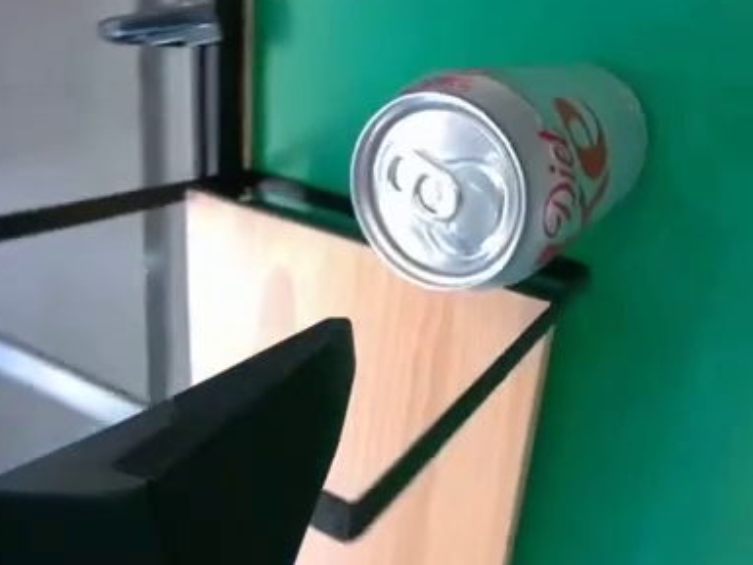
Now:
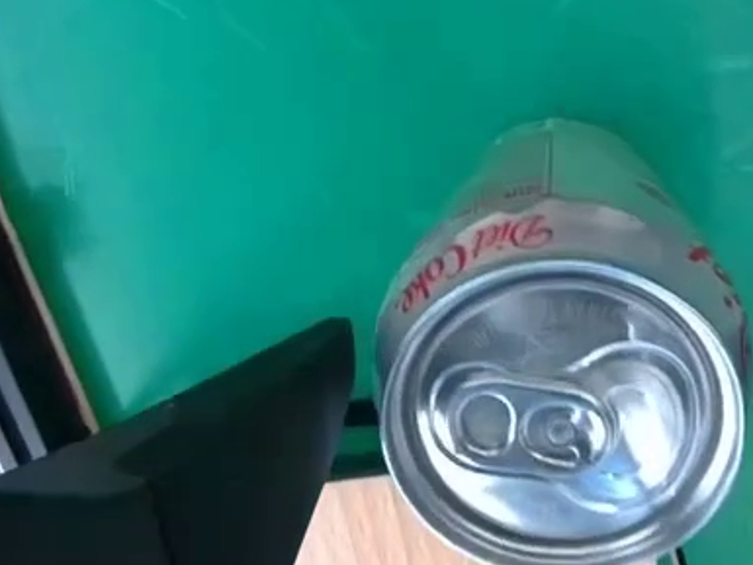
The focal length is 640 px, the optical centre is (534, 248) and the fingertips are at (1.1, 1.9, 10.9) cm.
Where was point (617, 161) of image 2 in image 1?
[579, 91]
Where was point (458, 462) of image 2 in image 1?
[383, 191]
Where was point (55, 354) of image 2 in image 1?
[243, 112]
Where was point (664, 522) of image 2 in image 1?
[473, 277]
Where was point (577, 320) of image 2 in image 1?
[467, 140]
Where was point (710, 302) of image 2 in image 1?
[537, 162]
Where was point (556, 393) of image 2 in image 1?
[438, 172]
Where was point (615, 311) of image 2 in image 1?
[486, 144]
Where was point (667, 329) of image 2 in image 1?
[506, 164]
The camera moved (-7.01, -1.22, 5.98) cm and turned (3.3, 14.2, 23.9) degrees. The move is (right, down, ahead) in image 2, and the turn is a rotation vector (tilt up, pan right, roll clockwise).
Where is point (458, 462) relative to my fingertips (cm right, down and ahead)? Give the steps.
In image 1: (383, 191)
Lens distortion: small
With the camera's turn undone = (383, 191) rotated by (-3.3, -14.2, -23.9) degrees = (202, 331)
Parallax in x = 202 − 458 = -256 px
Pixels from centre = 202 − 534 = -332 px
Depth = (focal length × move right − pixels from centre × move ahead) / parallax = (640 × (-7.01) − (-332) × 5.98) / (-256) = (-4486.4 − (-1985.36)) / (-256) = -2501.04 / (-256) = 9.8 cm
Right of the camera = (x − centre x) × depth / focal length = (458 − 534) × 9.8 / 640 = -1.2 cm
Down from the camera = (y − centre y) × depth / focal length = (462 − 248) × 9.8 / 640 = 3.3 cm
Offset = (right, down, depth) − fingertips = (-1.2, 3.3, 9.8) − (1.1, 1.9, 10.9) = (-2.3, 1.4, -1.1) cm
Is that point where the fingertips would close? maybe
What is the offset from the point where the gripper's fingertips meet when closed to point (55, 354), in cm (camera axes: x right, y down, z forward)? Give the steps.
In image 1: (243, 112)
Lens distortion: small
With the camera's turn undone = (243, 112) rotated by (-3.3, -14.2, -23.9) degrees = (-1, 316)
Parallax in x = -1 − 55 = -56 px
Pixels from centre = -1 − 534 = -535 px
Depth = (focal length × move right − pixels from centre × move ahead) / parallax = (640 × (-7.01) − (-535) × 5.98) / (-56) = (-4486.4 − (-3199.3)) / (-56) = -1287.1 / (-56) = 23.0 cm
Right of the camera ≈ -17.4 cm
Down from the camera ≈ 3.9 cm
Offset = (right, down, depth) − fingertips = (-17.4, 3.9, 23.0) − (1.1, 1.9, 10.9) = (-18.5, 2.0, 12.1) cm
Is that point where the fingertips would close? no
